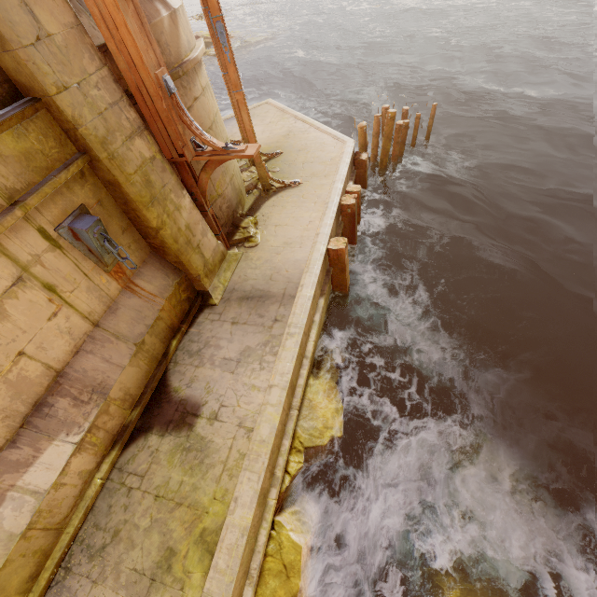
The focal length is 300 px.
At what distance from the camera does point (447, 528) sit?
16.2 ft

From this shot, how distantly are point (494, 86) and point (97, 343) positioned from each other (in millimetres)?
20794

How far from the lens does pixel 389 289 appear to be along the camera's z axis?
870 centimetres

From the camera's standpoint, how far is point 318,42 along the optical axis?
26.5 metres

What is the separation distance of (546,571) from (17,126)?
929 cm

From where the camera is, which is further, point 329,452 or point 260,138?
point 260,138

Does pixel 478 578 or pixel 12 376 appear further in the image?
pixel 478 578

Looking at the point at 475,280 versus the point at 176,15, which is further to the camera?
the point at 475,280

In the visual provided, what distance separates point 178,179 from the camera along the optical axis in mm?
5371

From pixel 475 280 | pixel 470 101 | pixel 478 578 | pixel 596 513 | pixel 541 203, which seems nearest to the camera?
pixel 478 578

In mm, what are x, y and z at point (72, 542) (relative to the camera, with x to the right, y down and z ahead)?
(-2996, 3230, 3953)

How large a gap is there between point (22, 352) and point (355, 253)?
7.65 metres

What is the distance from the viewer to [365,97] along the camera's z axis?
57.1 feet

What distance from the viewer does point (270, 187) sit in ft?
27.9

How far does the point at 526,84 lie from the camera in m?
15.0

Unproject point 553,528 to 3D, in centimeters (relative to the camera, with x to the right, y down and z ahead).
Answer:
(407, 367, 476)

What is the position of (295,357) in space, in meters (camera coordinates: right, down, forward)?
(-0.06, 1.02, 5.13)

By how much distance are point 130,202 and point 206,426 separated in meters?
3.71

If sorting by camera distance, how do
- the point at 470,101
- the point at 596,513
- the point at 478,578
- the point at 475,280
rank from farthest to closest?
the point at 470,101, the point at 475,280, the point at 596,513, the point at 478,578

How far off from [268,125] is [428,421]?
11161 millimetres

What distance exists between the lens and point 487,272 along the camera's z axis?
848 cm

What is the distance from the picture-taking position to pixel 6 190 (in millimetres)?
3402

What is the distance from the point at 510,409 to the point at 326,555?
15.2 feet
